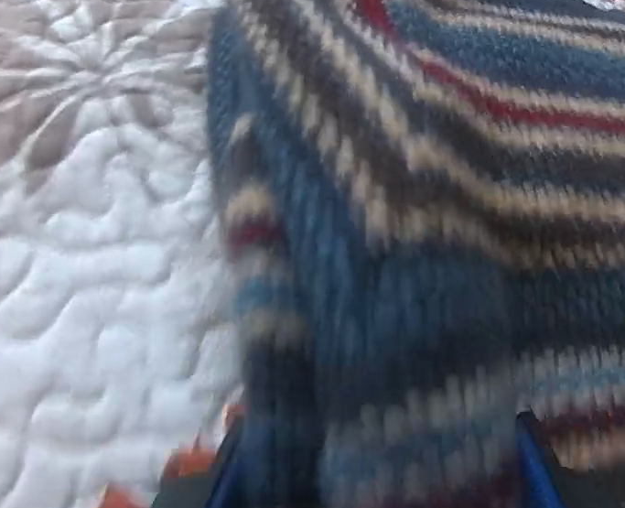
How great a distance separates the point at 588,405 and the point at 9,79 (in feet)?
0.799

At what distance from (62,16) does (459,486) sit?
0.247m

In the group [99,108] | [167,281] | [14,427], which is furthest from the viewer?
[99,108]

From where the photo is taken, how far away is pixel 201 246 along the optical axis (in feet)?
0.631

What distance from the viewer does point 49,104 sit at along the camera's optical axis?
0.662ft

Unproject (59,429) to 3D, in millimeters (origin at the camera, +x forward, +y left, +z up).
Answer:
(153, 78, -52)

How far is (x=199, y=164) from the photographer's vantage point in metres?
0.207

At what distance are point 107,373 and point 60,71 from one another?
0.420ft

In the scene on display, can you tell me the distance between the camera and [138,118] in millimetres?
209

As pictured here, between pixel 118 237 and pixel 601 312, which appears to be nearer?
pixel 601 312

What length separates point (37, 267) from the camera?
17.3 centimetres

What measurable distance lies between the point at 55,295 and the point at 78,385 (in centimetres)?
3.1

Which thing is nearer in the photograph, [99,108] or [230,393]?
[230,393]

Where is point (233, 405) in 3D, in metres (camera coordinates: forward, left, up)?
(0.170, 0.025, -0.047)

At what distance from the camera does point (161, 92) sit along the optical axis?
21.8 cm

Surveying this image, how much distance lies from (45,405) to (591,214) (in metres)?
0.179

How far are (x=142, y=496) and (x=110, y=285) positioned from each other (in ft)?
0.224

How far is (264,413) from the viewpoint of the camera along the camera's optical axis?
11.0 cm

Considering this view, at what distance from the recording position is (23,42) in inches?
8.40

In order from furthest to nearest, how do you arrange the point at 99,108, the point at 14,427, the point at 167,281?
the point at 99,108, the point at 167,281, the point at 14,427

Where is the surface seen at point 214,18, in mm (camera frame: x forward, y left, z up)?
(238, 47, 106)

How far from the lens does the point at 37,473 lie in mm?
146

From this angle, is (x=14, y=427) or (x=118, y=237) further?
(x=118, y=237)
